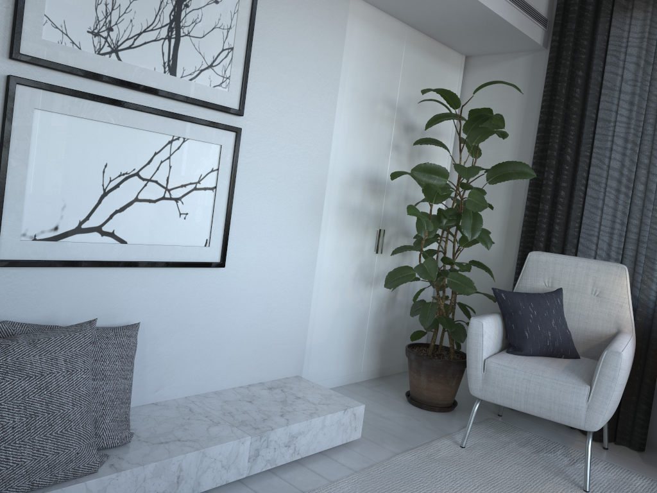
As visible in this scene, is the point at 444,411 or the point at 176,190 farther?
the point at 444,411

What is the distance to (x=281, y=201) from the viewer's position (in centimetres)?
232

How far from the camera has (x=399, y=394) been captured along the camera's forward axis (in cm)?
291

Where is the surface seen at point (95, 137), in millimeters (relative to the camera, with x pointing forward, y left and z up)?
(1714, 703, 259)

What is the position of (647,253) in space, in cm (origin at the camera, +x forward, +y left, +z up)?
(254, -143, -13)

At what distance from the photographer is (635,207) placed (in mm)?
2554

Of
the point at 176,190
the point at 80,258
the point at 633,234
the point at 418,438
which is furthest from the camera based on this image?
the point at 633,234

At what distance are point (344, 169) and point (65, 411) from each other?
1.66m

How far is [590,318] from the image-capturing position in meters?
2.54

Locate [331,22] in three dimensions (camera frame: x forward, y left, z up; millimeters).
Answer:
(2399, -12, 850)

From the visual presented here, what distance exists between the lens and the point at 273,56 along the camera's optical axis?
219 centimetres

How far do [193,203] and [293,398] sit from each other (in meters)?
0.85

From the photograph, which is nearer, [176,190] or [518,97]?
[176,190]

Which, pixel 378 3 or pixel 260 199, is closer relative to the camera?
pixel 260 199

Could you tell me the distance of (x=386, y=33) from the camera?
2.83 m

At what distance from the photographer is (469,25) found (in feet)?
9.31

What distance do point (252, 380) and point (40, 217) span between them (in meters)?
1.08

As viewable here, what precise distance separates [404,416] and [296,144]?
1327 millimetres

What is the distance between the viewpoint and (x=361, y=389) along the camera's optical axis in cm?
290

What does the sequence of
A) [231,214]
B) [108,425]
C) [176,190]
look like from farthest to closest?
[231,214] > [176,190] > [108,425]

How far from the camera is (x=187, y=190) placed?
6.46ft

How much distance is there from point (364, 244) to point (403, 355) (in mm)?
796

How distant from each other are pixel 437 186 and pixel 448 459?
3.65 feet
